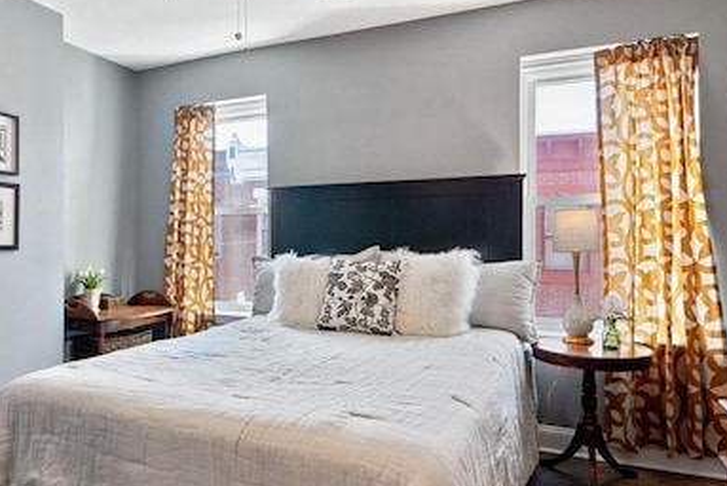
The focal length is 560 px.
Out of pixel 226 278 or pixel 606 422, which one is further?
pixel 226 278

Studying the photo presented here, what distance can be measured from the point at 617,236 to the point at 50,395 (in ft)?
9.32

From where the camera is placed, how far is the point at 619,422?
10.5 ft

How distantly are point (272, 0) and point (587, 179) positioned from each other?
2118 mm

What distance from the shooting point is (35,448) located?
171cm

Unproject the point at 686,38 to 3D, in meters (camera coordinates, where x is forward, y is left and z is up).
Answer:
(3.06, -1.64, 1.06)

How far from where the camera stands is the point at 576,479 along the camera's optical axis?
2980 mm

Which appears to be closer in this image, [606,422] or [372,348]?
[372,348]

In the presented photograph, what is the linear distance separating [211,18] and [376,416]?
9.34 ft

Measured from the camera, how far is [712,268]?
3.03 metres

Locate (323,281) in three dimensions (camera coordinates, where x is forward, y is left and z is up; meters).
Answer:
(3.04, 0.23, -0.21)

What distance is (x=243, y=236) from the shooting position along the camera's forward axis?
170 inches

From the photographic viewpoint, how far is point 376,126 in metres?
3.73

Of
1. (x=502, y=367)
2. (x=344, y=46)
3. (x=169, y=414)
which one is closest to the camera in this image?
(x=169, y=414)

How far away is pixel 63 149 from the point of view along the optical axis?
340 cm

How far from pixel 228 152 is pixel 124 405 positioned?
9.73 feet

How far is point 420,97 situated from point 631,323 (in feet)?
5.80

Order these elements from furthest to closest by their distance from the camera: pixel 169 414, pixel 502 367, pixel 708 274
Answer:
pixel 708 274 > pixel 502 367 > pixel 169 414

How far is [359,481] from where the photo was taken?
1.31 meters

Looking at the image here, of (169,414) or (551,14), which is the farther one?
(551,14)

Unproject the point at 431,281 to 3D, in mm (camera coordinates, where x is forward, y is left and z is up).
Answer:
(2867, -329, -192)

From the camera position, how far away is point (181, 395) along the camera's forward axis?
5.46ft

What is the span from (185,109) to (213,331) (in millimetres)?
2110
